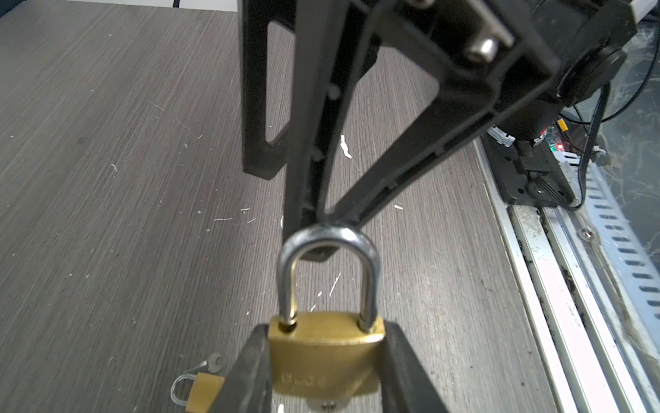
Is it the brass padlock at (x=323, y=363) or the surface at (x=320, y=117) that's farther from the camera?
the brass padlock at (x=323, y=363)
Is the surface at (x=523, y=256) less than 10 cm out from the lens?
Nope
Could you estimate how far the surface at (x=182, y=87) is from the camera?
Looks like 37.0 cm.
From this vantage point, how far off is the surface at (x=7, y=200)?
27.5 cm from the camera.
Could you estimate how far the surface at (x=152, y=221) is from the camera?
27.1 cm.
